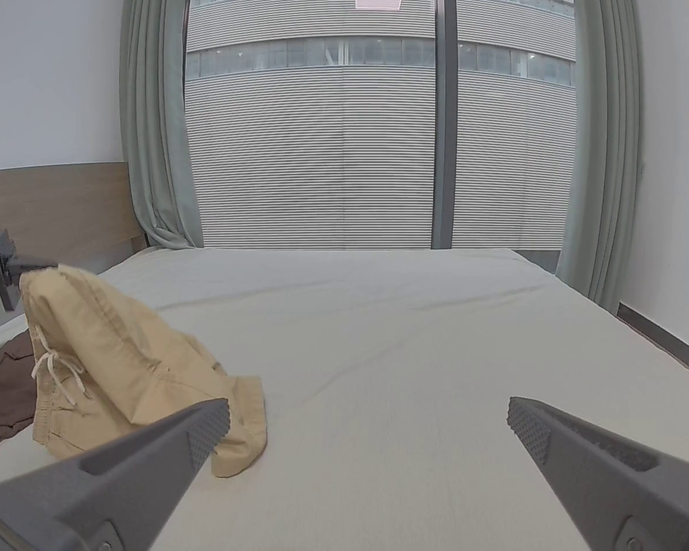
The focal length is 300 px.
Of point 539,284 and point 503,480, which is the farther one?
point 539,284

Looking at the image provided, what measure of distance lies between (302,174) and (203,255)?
24.96 inches

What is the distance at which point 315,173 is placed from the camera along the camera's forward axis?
1.492m

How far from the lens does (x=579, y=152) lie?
3.810 ft

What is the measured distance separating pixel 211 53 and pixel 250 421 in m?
1.716

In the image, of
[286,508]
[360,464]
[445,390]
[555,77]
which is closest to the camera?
[286,508]

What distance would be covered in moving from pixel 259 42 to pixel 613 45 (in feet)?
6.132

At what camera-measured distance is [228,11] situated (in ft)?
3.951

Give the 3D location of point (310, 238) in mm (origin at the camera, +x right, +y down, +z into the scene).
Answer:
(-184, -195, 1605)

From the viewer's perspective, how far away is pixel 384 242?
1606 mm

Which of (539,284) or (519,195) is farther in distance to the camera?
(519,195)

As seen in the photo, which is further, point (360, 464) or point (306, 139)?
point (306, 139)

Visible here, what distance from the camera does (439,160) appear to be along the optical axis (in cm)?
139.1

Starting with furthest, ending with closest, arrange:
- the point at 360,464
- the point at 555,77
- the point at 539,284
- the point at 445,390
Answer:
the point at 555,77 → the point at 539,284 → the point at 445,390 → the point at 360,464

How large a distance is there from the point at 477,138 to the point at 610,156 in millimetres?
730

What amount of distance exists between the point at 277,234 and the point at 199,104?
823 millimetres

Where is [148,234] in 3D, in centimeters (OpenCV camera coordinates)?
(-101.9, -19.8, 140.0)

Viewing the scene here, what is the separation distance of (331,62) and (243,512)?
1.683 metres

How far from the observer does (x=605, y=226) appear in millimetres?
1213

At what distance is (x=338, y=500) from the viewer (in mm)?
340

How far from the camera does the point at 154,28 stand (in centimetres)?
107.7

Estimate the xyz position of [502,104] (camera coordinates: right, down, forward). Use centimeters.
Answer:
(78.7, -85.2, 124.0)

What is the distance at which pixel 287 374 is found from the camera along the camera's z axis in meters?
0.590
